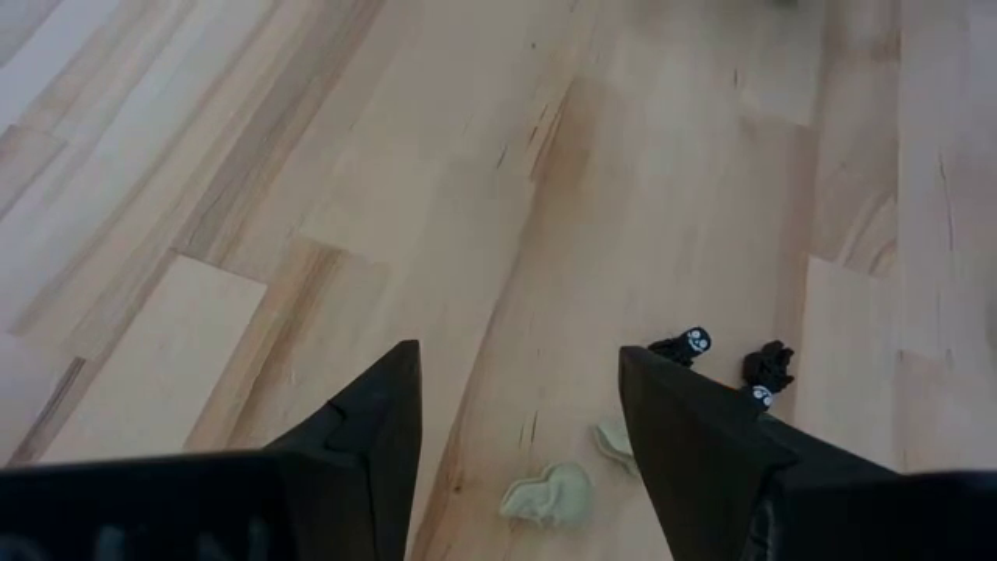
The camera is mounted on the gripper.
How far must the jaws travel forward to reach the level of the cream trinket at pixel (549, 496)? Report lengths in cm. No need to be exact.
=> 5 centimetres.
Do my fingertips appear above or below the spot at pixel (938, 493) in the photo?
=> Above.
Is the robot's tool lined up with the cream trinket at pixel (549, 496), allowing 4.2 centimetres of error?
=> No.
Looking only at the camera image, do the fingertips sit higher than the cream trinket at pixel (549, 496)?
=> Yes.
